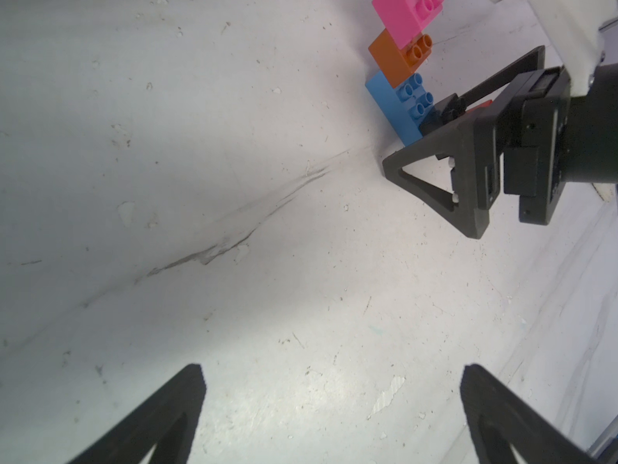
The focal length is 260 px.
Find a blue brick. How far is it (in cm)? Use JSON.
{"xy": [406, 103], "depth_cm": 19.8}
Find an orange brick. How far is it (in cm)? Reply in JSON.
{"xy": [398, 62], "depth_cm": 18.1}
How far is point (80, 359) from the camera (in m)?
0.112
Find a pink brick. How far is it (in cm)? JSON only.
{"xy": [406, 16], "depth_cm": 15.4}
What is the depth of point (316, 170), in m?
0.178
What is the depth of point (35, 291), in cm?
10.7
